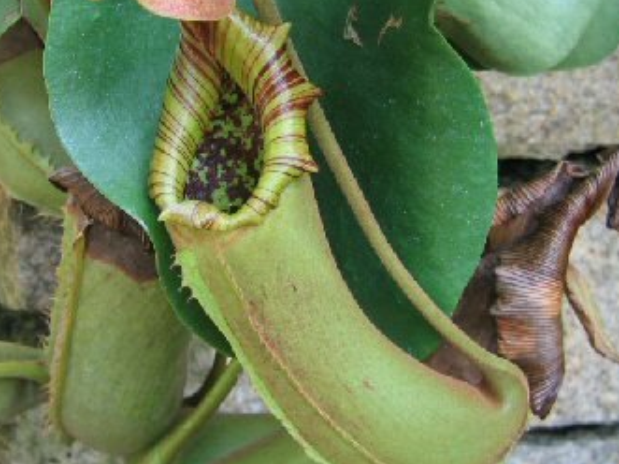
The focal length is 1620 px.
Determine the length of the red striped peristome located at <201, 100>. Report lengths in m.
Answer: I make the red striped peristome located at <201, 100> about 0.078 m.
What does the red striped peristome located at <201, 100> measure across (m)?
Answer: 0.052 m wide.
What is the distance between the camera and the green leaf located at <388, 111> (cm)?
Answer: The camera is 63.0 cm from the green leaf located at <388, 111>.
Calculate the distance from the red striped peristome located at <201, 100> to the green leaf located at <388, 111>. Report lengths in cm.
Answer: Looks like 7.8 cm.
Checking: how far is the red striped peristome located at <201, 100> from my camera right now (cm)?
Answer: It's about 59.9 cm away.
